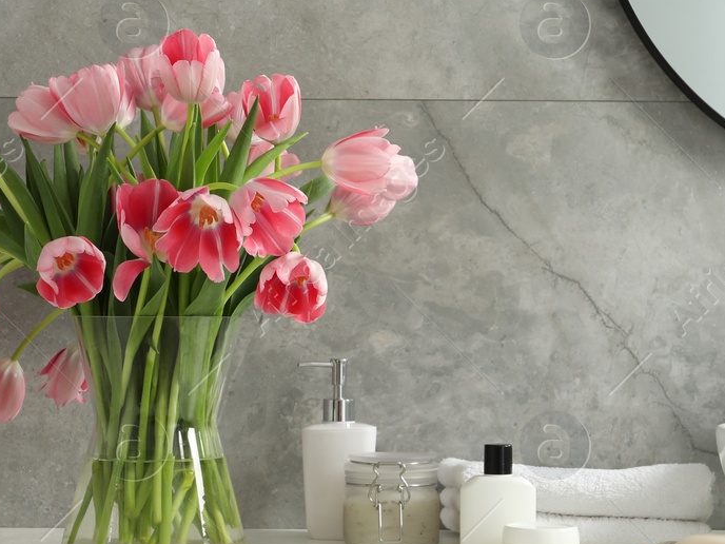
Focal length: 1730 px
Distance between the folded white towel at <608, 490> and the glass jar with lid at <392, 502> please That's roughly 0.19 m.
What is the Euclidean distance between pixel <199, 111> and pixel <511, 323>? Estimated: 0.44 m.
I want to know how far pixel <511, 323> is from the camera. About 1.73 m from the camera.
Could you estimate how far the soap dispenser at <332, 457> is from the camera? The soap dispenser at <332, 457> sits about 1.62 m away.
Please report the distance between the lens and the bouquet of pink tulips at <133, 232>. 1.42 m.
